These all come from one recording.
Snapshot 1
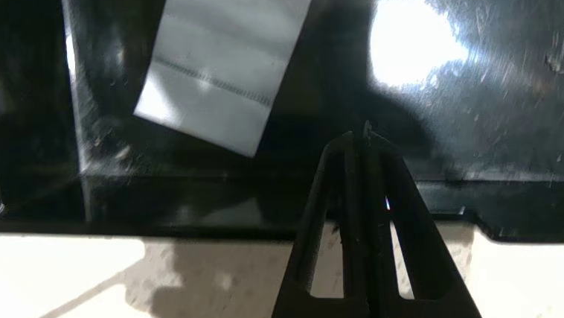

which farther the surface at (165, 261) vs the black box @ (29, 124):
The surface at (165, 261)
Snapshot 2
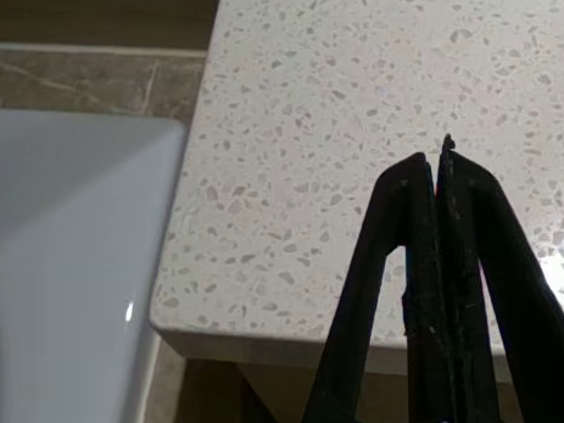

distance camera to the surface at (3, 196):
58.6 cm
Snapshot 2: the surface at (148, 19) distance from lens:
62.5 cm
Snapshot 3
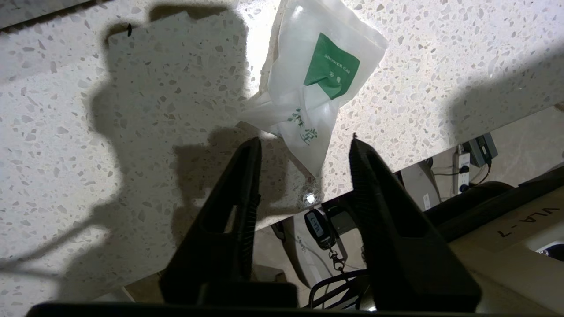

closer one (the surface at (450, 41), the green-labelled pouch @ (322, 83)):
The green-labelled pouch @ (322, 83)
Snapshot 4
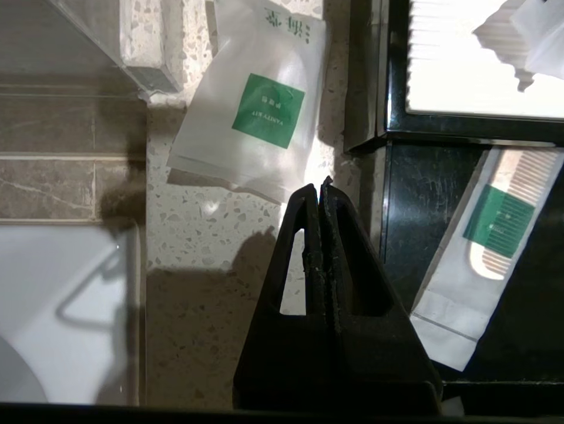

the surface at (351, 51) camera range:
19.5 cm
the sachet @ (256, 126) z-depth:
17.6 cm
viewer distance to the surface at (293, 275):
20.3 cm
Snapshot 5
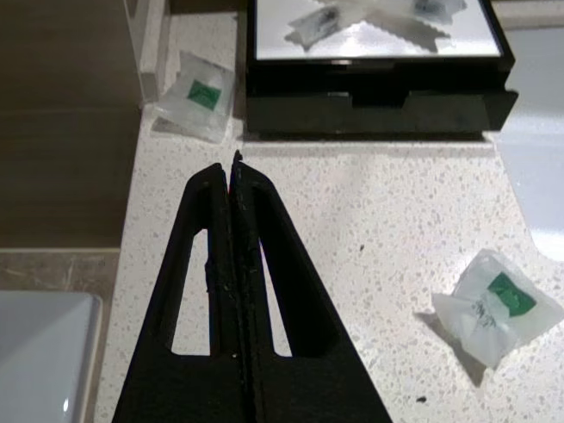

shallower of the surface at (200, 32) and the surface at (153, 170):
The surface at (153, 170)
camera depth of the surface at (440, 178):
49.4 cm
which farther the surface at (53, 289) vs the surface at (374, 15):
The surface at (53, 289)
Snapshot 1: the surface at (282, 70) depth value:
14.6 cm
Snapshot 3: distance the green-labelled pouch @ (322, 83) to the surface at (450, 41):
9.8 cm
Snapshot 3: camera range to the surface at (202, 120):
16.5 cm
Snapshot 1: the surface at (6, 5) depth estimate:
12.9 cm
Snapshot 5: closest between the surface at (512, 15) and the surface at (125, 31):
The surface at (125, 31)
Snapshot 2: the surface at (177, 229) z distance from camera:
29.0 cm
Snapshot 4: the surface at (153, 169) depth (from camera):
19.5 cm
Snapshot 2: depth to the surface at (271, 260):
27.9 cm
